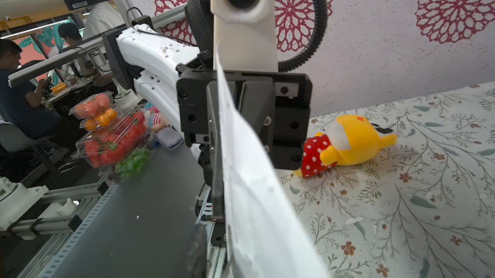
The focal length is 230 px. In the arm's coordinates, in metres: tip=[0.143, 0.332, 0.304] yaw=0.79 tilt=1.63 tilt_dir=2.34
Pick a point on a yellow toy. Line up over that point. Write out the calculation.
Yellow toy: pixel (351, 141)
Spot straight below the gripper: below the image
Gap right in the image ≈ 0.158 m
Gap up in the image ≈ 0.302 m
Image right, in the arm's axes = (cos(yaw), sin(yaw)) = (cos(0.79), sin(0.79)) = (0.704, 0.710)
Image up, in the arm's axes = (-sin(yaw), cos(yaw)) = (-0.710, 0.704)
Move = gap right × image right + gap up × image up = 0.158 × (0.704, 0.710) + 0.302 × (-0.710, 0.704) = (-0.103, 0.325) m
New position = tip + move = (0.143, 0.332) + (-0.103, 0.325) = (0.040, 0.657) m
Distance to move = √((-0.103)² + 0.325²) = 0.341 m
Lined up before moving (within 0.02 m)? 0.341 ≥ 0.02, so no
